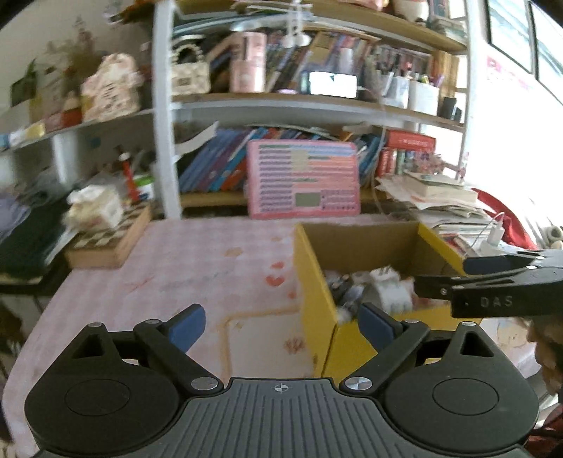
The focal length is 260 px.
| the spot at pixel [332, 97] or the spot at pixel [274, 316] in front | The spot at pixel [274, 316] |
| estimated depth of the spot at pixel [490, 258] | 20.0 centimetres |
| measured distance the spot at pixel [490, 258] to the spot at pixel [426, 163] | 71.6 centimetres |
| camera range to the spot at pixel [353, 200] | 73.1 centimetres |
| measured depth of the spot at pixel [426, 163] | 78.5 centimetres |
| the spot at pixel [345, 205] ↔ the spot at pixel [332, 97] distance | 30.4 centimetres |
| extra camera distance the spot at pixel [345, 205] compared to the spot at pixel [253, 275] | 24.6 centimetres |
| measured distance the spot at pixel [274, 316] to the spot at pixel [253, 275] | 11.3 centimetres |
